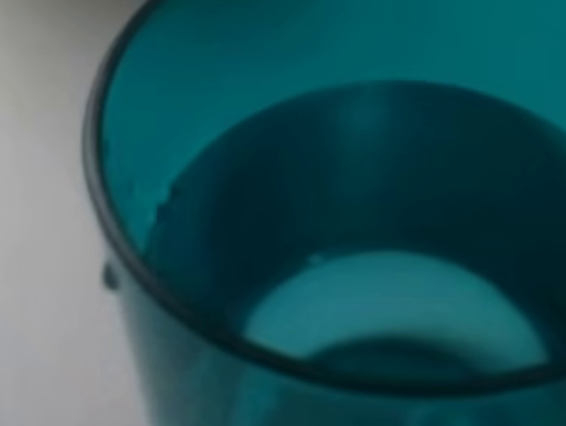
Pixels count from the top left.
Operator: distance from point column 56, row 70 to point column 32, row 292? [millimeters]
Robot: About 64 millimetres.
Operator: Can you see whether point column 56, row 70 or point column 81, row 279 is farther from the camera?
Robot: Point column 56, row 70.
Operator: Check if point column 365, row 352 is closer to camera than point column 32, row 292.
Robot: Yes.
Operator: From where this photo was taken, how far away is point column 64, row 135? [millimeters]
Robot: About 256 millimetres.
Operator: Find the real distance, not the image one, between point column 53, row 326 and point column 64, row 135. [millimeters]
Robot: About 50 millimetres.
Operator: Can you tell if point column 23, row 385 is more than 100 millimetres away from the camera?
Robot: Yes.
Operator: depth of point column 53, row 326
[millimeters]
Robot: About 224 millimetres.
